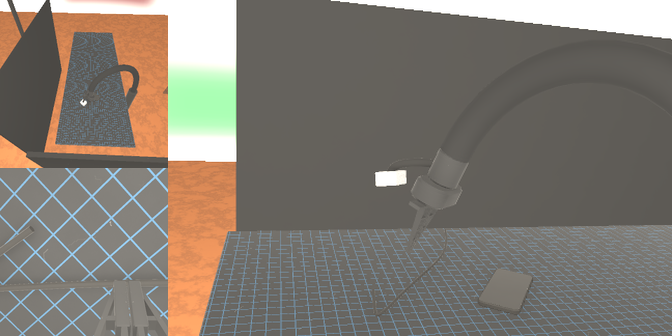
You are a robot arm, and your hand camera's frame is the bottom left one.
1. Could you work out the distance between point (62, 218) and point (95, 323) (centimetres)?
8
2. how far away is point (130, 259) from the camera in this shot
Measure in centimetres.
16
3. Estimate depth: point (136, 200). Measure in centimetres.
15
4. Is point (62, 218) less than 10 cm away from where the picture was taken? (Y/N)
N.
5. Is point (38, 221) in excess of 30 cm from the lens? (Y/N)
N.
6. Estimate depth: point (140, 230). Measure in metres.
0.15
